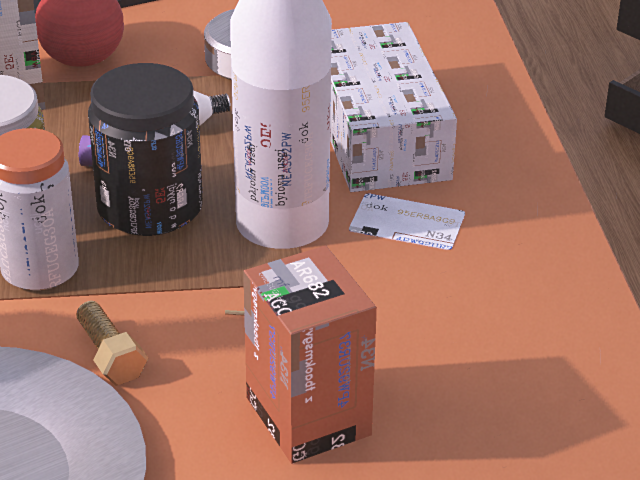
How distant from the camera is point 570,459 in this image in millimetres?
1118

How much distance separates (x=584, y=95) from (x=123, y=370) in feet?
6.287

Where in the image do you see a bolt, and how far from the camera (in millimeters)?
(111, 345), 1161 millimeters

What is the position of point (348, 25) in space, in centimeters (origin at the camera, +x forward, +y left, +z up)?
(157.9, -2.8, 20.9)

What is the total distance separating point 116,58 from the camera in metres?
1.527

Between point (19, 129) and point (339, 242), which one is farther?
point (339, 242)

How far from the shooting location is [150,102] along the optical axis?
1.252 metres

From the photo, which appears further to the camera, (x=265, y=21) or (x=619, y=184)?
(x=619, y=184)

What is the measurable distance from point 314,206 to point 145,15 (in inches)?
15.66

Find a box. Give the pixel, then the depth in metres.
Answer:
[388,110], 1.346 metres

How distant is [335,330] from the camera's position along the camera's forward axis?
1.057m

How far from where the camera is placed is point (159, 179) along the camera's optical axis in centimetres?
127.1

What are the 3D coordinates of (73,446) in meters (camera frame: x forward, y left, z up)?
(1.116, 0.169, -0.142)

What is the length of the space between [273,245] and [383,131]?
0.437 ft

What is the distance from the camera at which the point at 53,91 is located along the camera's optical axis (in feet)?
4.850

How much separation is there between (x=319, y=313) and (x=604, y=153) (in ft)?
5.974

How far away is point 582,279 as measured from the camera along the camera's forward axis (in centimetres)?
127.3

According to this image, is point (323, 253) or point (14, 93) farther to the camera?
point (14, 93)

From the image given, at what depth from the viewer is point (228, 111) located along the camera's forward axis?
1.433 meters
